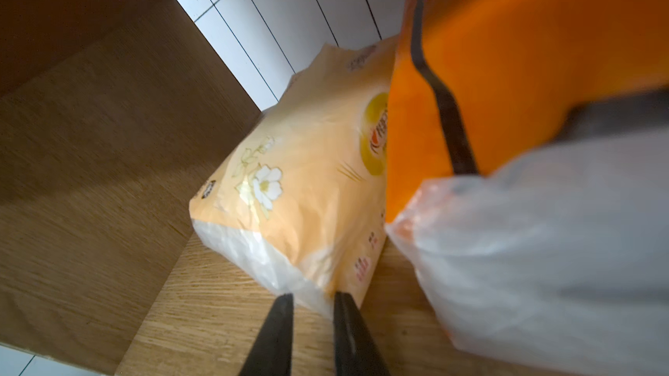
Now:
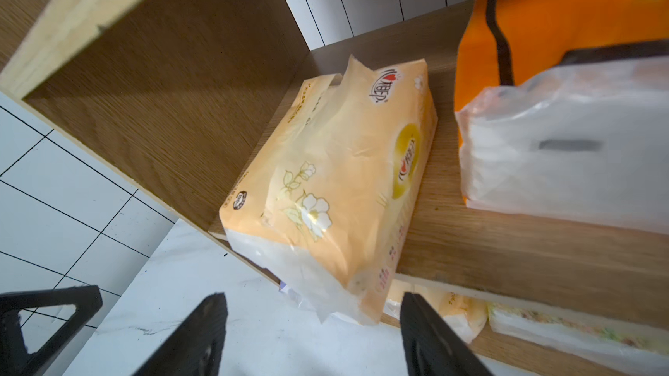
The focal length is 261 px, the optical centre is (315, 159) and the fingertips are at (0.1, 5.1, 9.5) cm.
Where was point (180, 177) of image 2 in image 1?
[64, 306]
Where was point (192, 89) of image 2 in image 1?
[90, 182]
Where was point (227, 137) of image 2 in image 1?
[146, 231]
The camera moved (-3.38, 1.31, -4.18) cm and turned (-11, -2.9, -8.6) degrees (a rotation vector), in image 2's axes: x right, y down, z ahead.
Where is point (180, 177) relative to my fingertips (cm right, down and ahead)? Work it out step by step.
Same point in image 1: (64, 306)
Lens distortion: small
Without the rotation = (64, 306) rotated by (11, 2.9, 8.6) degrees = (91, 208)
Shift in x = 91 − 180 = -89 px
Pixels from centre = 91 − 315 = -224 px
Depth = (focal length × move right − pixels from centre × move ahead) ÷ shift = (261 × (-3.38) − (-224) × (-4.18)) ÷ (-89) = (-882.18 − 936.32) ÷ (-89) = -1818.5 ÷ (-89) = 20.4 cm
Right of the camera = (x − centre x) × depth ÷ focal length = (180 − 315) × 20.4 ÷ 261 = -10.6 cm
Down from the camera = (y − centre y) × depth ÷ focal length = (177 − 159) × 20.4 ÷ 261 = 1.4 cm
Offset = (right, down, depth) − fingertips = (-10.6, 1.4, 20.4) − (0.1, 5.1, 9.5) = (-10.7, -3.7, 10.9) cm
Is that point where the fingertips would close? no
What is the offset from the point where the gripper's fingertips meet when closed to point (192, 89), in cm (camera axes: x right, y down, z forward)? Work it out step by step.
Same point in image 1: (90, 182)
Lens distortion: small
Without the rotation = (90, 182) rotated by (11, 2.9, 8.6) degrees = (112, 100)
Shift in x = 112 − 192 = -80 px
Pixels from centre = 112 − 315 = -203 px
Depth = (focal length × move right − pixels from centre × move ahead) ÷ shift = (261 × (-3.38) − (-203) × (-4.18)) ÷ (-80) = (-882.18 − 848.54) ÷ (-80) = -1730.72 ÷ (-80) = 21.6 cm
Right of the camera ≈ -10.2 cm
Down from the camera ≈ -5.4 cm
Offset = (right, down, depth) − fingertips = (-10.2, -5.4, 21.6) − (0.1, 5.1, 9.5) = (-10.3, -10.5, 12.1) cm
Is that point where the fingertips would close? no
